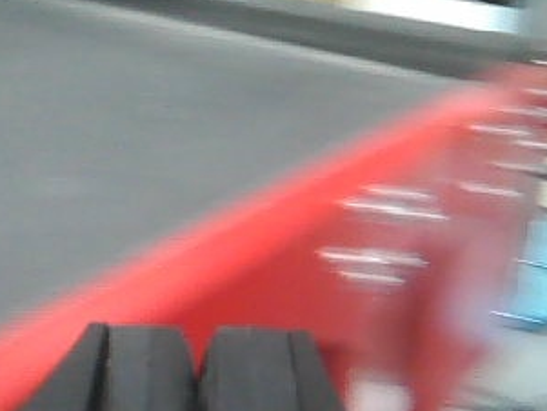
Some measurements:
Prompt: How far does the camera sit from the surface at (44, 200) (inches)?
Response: 21.2 inches

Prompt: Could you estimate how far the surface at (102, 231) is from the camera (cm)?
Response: 50.6 centimetres

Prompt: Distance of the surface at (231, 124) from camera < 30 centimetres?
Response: no

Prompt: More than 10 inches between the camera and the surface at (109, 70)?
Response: yes

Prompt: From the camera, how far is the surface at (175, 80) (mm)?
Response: 822 millimetres

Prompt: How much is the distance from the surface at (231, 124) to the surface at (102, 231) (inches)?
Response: 9.3 inches

